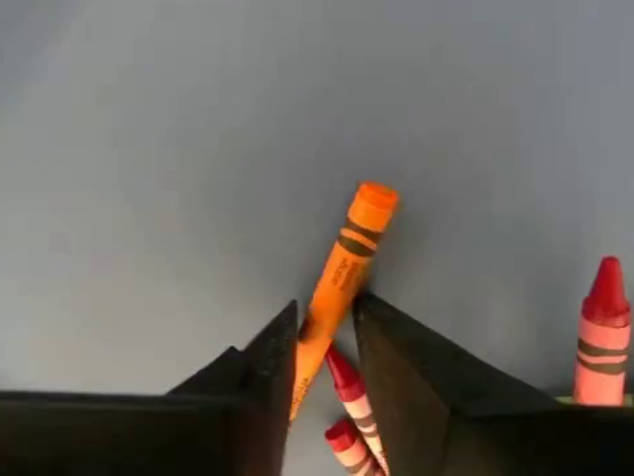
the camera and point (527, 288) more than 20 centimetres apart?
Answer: No.
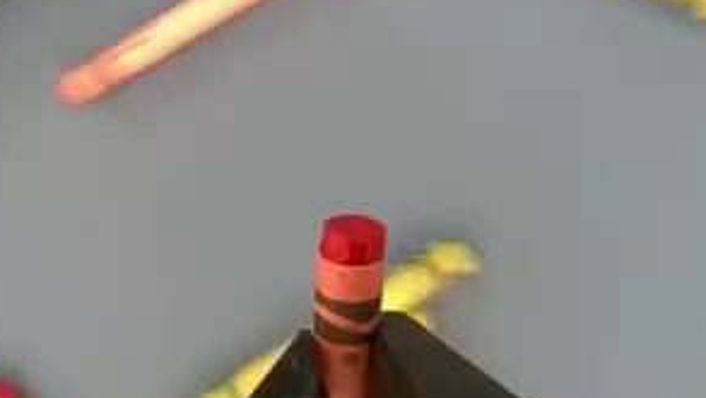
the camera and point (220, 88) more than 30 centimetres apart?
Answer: No.
